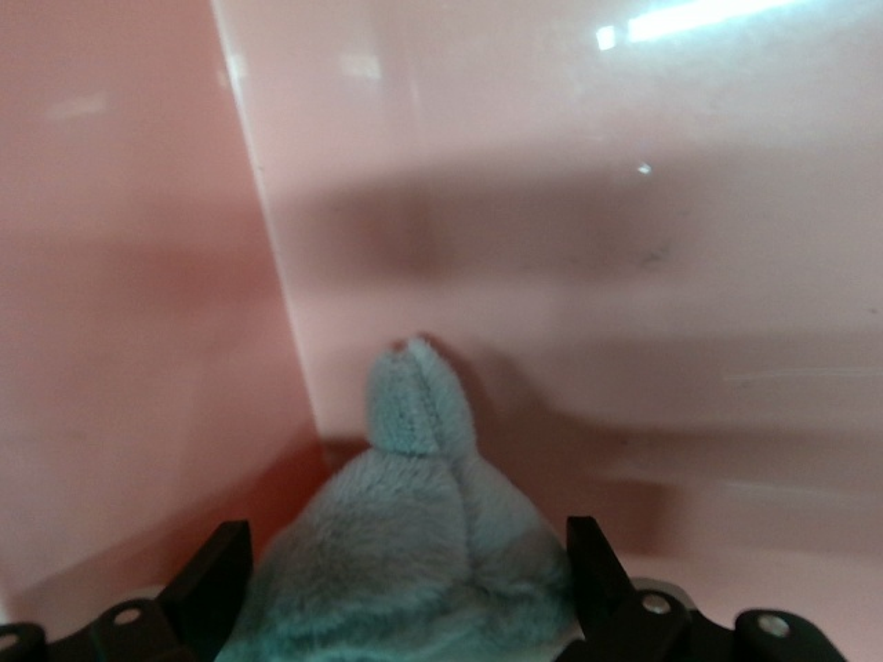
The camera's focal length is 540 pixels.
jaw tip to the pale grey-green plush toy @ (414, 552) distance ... 1.4 in
